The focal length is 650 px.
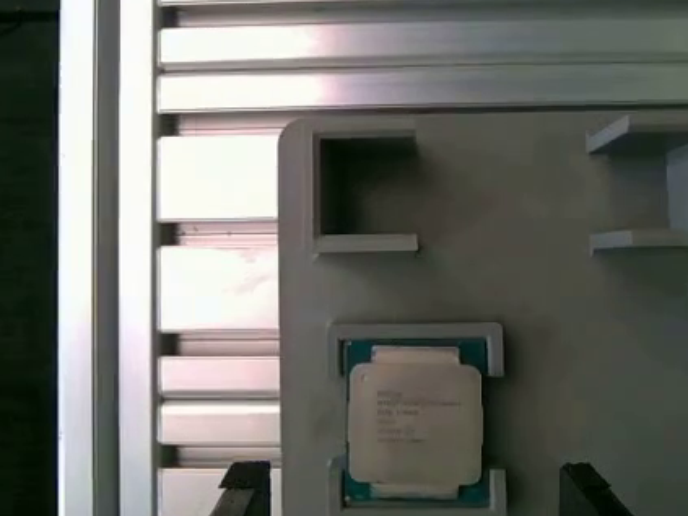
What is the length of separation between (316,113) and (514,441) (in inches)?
5.30

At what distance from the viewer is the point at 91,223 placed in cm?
23.8

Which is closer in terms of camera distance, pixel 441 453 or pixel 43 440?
pixel 441 453

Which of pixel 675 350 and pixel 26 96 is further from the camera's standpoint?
pixel 26 96

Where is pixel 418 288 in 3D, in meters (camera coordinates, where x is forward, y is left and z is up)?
(0.223, -0.026, -0.010)

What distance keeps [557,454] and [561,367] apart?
0.098 ft

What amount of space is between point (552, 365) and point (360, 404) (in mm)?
68

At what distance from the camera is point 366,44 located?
0.231 meters

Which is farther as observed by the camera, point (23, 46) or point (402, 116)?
point (23, 46)

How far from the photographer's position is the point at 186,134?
0.788 feet

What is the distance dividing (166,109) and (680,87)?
18.6 cm

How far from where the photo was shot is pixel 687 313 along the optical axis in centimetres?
21.6

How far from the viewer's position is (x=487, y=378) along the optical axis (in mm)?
222

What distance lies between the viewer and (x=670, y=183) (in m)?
0.214

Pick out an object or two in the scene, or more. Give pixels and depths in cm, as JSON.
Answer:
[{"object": "cpu", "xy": [417, 422], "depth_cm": 20.8}, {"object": "grey plastic fixture", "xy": [589, 365], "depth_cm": 21.9}]

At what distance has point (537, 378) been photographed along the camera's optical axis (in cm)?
22.1

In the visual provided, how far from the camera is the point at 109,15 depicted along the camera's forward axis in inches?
9.41

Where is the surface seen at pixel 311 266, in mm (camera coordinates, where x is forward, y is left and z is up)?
(226, 11, -3)
